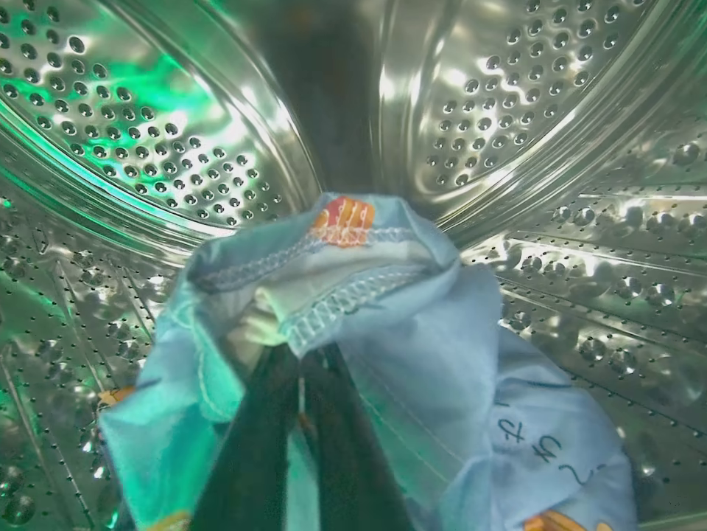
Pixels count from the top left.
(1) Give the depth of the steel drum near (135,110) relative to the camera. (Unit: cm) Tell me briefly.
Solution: About 24.3 centimeters.
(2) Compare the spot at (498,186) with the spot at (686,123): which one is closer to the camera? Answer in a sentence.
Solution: The spot at (686,123) is closer to the camera.
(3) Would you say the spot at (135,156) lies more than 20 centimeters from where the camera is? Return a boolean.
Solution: true
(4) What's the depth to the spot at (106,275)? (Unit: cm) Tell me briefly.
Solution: Roughly 26.5 centimeters from the viewpoint.
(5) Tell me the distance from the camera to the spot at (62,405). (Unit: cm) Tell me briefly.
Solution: Roughly 20.1 centimeters.
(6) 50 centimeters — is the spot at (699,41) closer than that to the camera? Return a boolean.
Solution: true
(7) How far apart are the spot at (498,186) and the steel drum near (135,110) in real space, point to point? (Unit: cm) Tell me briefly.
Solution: Roughly 28.3 centimeters.
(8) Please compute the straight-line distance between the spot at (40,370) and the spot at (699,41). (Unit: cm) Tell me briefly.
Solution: About 44.7 centimeters.
